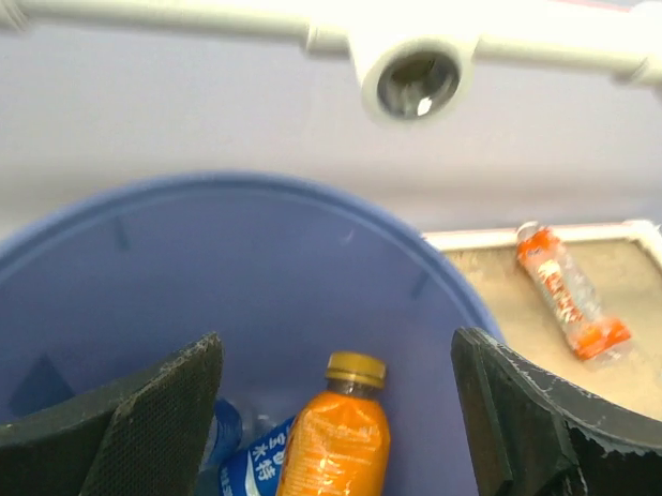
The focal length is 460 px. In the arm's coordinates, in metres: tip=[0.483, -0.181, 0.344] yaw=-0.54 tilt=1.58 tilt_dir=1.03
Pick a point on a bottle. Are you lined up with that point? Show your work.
Bottle: pixel (333, 474)
Where the gripper would land, going straight down: (298, 486)
Error right in the picture ≈ 0.019 m
Error up in the picture ≈ 0.005 m
Picture right, in the arm's axes = (cos(yaw), sin(yaw)) = (cos(-0.54), sin(-0.54)) = (0.858, -0.514)
Picture up, in the arm's axes = (-sin(yaw), cos(yaw)) = (0.514, 0.858)
Move = error right × picture right + error up × picture up = 0.019 × (0.858, -0.514) + 0.005 × (0.514, 0.858) = (0.019, -0.005) m
Target = tip + move = (0.483, -0.181) + (0.019, -0.005) = (0.502, -0.186) m
Length of the move = √(0.019² + (-0.005)²) = 0.01965 m
Lined up (within 0.02 m)? 0.01965 < 0.02, so yes
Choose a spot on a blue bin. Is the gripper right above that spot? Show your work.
Blue bin: pixel (257, 257)
Where the gripper would land, going straight down: (298, 486)
Error right in the picture ≈ -0.043 m
Error up in the picture ≈ 0.114 m
Picture right, in the arm's axes = (cos(yaw), sin(yaw)) = (cos(-0.54), sin(-0.54)) = (0.858, -0.514)
Picture up, in the arm's axes = (-sin(yaw), cos(yaw)) = (0.514, 0.858)
Move = error right × picture right + error up × picture up = -0.043 × (0.858, -0.514) + 0.114 × (0.514, 0.858) = (0.022, 0.120) m
Target = tip + move = (0.483, -0.181) + (0.022, 0.120) = (0.505, -0.061) m
Length of the move = √(0.022² + 0.120²) = 0.122 m
Lined up (within 0.02 m)? 0.122 ≥ 0.02, so no
